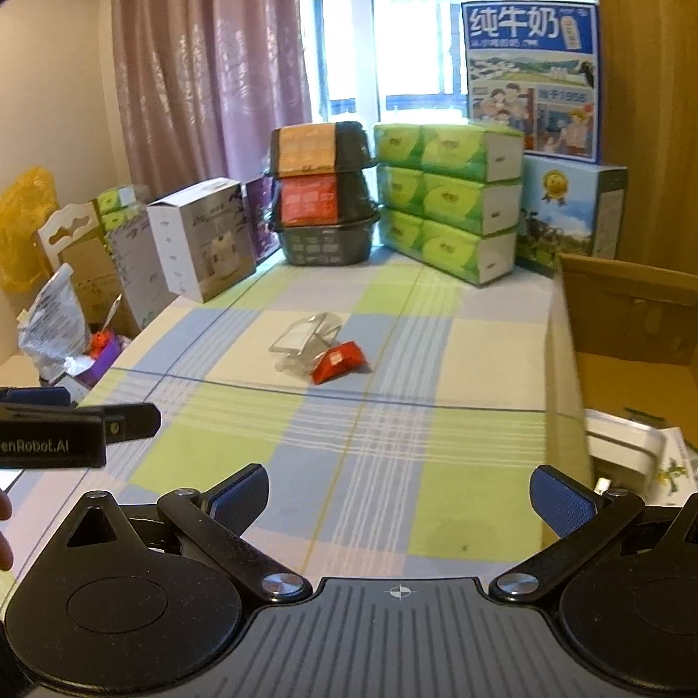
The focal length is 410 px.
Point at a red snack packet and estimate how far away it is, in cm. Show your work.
Location: (345, 357)
Edges: (312, 372), (361, 351)
Span in the image = sqrt((361 - 312)^2 + (372 - 351)^2) = 53 px
Physical span ≈ 6.1 cm
Distance from the camera = focal length * physical span / span in the image = 410 * 6.1 / 53 = 47.2 cm
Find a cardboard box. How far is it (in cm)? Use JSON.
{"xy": [199, 226], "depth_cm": 57.0}
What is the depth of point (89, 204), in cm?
116.8
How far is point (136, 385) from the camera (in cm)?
47.2
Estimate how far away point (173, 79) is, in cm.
121.0
